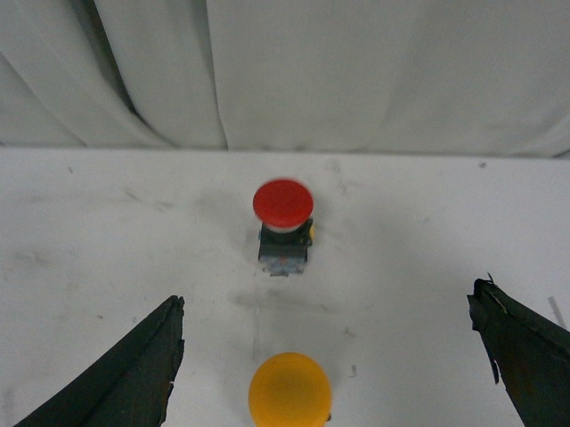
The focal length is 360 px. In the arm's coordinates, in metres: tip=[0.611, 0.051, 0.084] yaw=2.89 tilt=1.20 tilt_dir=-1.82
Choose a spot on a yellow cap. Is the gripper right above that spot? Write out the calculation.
Yellow cap: at (289, 387)
Where the gripper would land: (301, 375)
Gap right in the picture ≈ -0.005 m
Gap up in the picture ≈ -0.005 m
Picture right, in the arm's axes = (cos(yaw), sin(yaw)) = (cos(2.89), sin(2.89)) = (-0.969, 0.249)
Picture up, in the arm's axes = (-sin(yaw), cos(yaw)) = (-0.249, -0.969)
Move = gap right * picture right + gap up * picture up = -0.005 * (-0.969, 0.249) + (-0.005) * (-0.249, -0.969) = (0.006, 0.004) m
Goal = tip + move = (0.611, 0.051) + (0.006, 0.004) = (0.617, 0.055) m
Length of the move = sqrt(0.006^2 + 0.004^2) = 0.007 m
Lined up (within 0.02 m)? 0.007 < 0.02, so yes
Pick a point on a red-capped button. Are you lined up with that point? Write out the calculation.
Red-capped button: at (281, 200)
Where the gripper would land: (301, 375)
Gap right in the picture ≈ -0.011 m
Gap up in the picture ≈ 0.103 m
Picture right, in the arm's axes = (cos(yaw), sin(yaw)) = (cos(2.89), sin(2.89)) = (-0.969, 0.249)
Picture up, in the arm's axes = (-sin(yaw), cos(yaw)) = (-0.249, -0.969)
Move = gap right * picture right + gap up * picture up = -0.011 * (-0.969, 0.249) + 0.103 * (-0.249, -0.969) = (-0.015, -0.103) m
Goal = tip + move = (0.611, 0.051) + (-0.015, -0.103) = (0.596, -0.052) m
Length of the move = sqrt((-0.015)^2 + (-0.103)^2) = 0.104 m
Lined up (within 0.02 m)? 0.104 >= 0.02, so no
